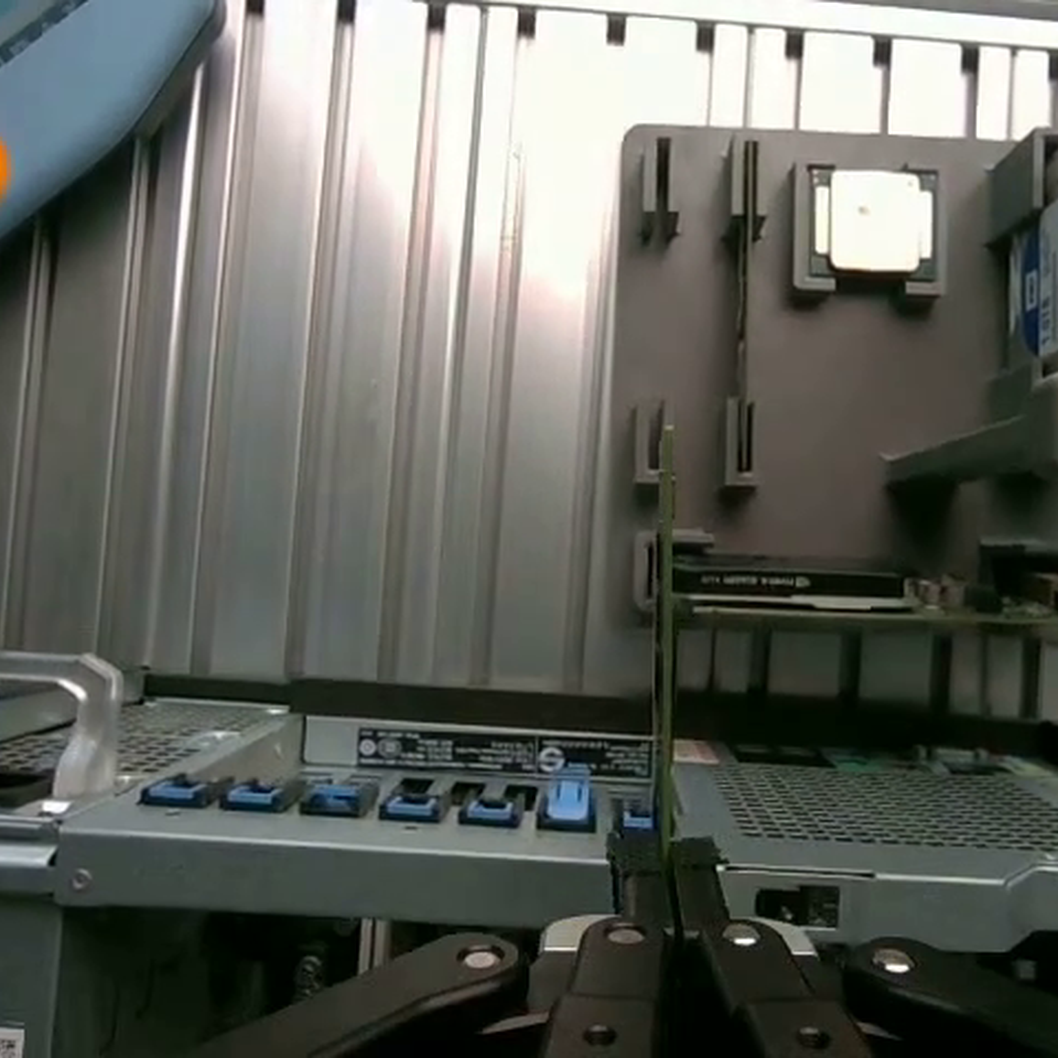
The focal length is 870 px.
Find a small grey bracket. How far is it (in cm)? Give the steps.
Pixel: (1017, 177)
Edges: (996, 246), (1039, 128)
Span in pixels = √((1039 - 996)² + (246 - 128)²) = 126 px
True span ≈ 4.8 cm
Depth = focal length × true span / span in pixels = 870 × 4.8 / 126 = 33.1 cm
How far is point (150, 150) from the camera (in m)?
0.374
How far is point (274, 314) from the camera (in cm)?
37.3
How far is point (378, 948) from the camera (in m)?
0.340
